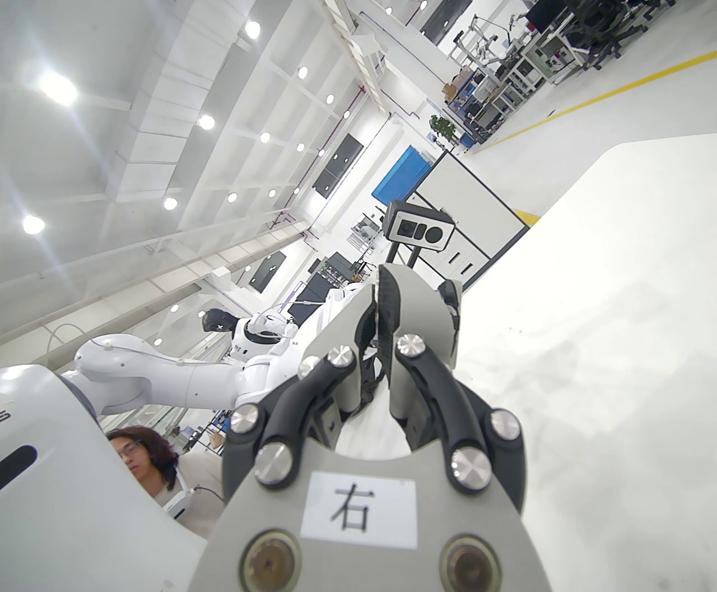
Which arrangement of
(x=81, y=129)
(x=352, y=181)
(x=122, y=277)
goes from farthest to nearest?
(x=352, y=181) → (x=122, y=277) → (x=81, y=129)

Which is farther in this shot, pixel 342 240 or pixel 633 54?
pixel 342 240

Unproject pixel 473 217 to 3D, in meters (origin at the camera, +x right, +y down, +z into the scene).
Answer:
(0.844, -0.477, 2.111)

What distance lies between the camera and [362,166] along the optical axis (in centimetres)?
592.2

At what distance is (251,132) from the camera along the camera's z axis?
13.855 feet

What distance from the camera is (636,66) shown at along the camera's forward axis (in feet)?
7.196

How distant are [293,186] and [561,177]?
537.9 cm

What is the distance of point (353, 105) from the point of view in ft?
18.951

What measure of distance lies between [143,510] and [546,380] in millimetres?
554

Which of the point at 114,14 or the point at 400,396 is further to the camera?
the point at 114,14

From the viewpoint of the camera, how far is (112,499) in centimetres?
30.8

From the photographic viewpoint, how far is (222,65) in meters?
3.019

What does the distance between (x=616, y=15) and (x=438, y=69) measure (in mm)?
2420

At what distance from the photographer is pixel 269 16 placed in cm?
309.3

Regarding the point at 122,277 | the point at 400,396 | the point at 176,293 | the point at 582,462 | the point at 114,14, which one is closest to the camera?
the point at 400,396

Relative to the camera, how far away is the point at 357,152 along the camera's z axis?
5.957 meters

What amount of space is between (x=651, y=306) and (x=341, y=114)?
6700mm

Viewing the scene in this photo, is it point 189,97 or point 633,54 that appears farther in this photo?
point 189,97

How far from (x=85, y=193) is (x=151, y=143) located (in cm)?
92.3

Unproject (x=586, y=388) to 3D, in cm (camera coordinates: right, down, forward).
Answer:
(20.8, 10.5, 24.7)

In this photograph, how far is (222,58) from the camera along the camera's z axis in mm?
2978

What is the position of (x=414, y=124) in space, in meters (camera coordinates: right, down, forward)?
(1.022, -3.251, 5.666)

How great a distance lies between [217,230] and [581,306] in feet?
18.827
